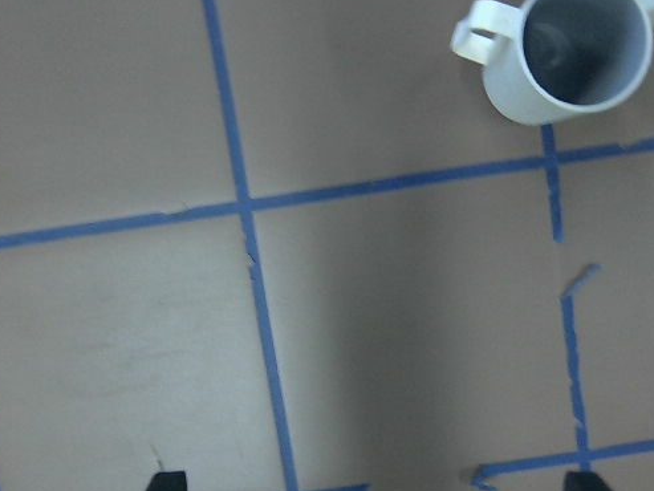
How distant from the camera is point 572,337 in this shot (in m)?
0.498

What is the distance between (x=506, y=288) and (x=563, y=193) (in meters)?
0.089

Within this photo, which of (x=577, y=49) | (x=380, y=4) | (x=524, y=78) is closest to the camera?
(x=524, y=78)

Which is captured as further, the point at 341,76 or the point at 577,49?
the point at 341,76

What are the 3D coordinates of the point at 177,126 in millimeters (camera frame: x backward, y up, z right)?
(-494, 95, -120)

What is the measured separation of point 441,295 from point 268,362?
0.494 ft

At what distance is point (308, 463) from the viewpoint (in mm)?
501

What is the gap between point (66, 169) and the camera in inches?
19.48

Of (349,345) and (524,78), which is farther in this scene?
(349,345)

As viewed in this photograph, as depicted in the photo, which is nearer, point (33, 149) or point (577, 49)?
point (577, 49)

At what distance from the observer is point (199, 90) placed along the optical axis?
49.3cm

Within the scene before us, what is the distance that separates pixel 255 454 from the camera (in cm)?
50.0

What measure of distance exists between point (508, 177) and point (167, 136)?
274 mm

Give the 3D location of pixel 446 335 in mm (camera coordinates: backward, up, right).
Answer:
(-498, -73, 97)

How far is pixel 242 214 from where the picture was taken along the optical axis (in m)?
0.495

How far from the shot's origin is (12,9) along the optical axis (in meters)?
0.491

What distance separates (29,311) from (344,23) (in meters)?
0.343

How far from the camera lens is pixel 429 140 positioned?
0.494 m

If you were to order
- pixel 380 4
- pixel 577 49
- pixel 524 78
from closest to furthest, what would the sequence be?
pixel 524 78 < pixel 577 49 < pixel 380 4

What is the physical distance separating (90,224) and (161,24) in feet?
0.553

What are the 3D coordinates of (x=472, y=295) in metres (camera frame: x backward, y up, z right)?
(-0.497, -0.040, 0.118)

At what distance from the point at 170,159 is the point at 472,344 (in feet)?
0.937

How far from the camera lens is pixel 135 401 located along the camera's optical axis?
0.500 meters
